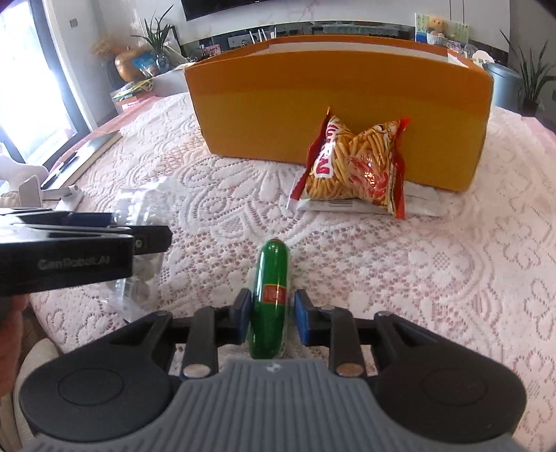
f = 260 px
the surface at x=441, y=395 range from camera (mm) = 41
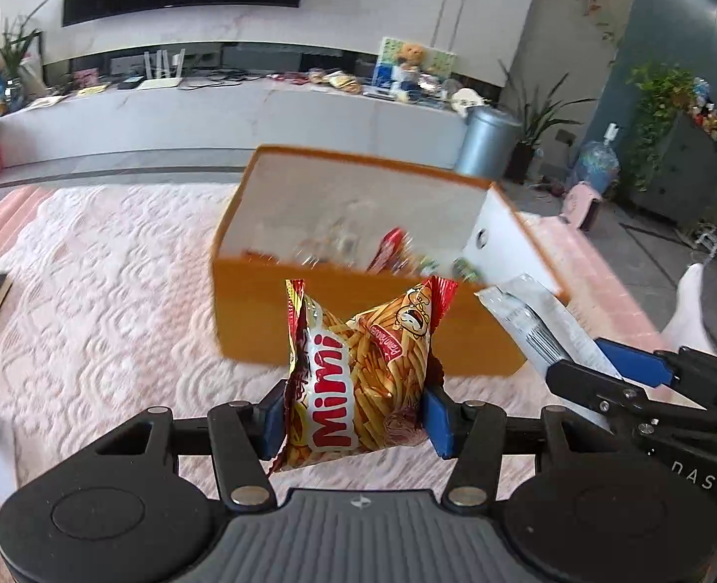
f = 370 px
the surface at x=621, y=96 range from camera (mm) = 1733
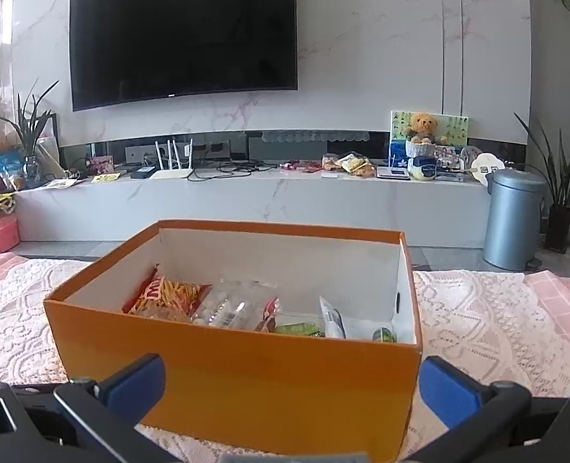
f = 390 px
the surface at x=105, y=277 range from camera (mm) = 364
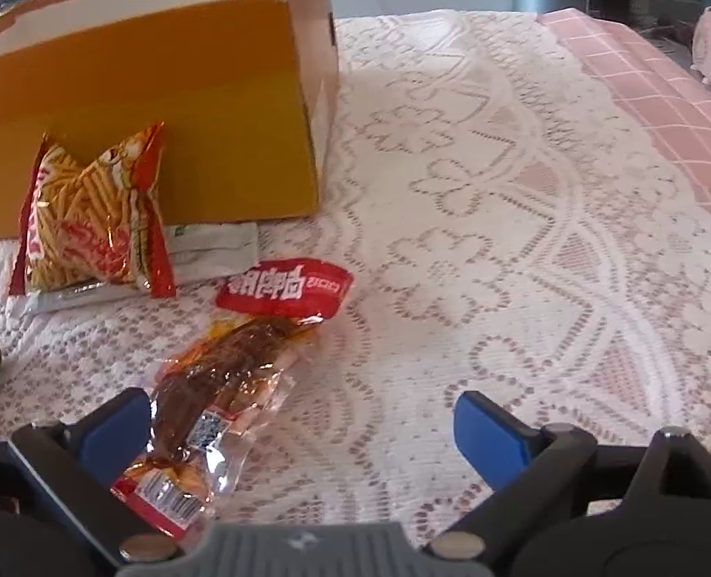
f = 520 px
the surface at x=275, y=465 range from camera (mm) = 182
